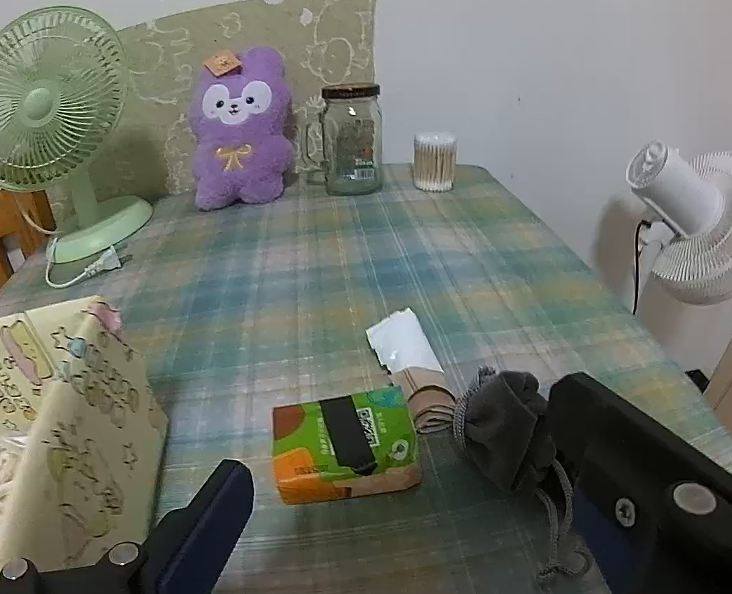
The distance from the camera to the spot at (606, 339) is 29 centimeters.
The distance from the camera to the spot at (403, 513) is 19 centimeters.
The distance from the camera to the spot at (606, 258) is 80 centimeters.
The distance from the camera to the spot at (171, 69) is 53 centimeters.
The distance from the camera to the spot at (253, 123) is 51 centimeters.
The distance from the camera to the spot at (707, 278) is 51 centimeters.
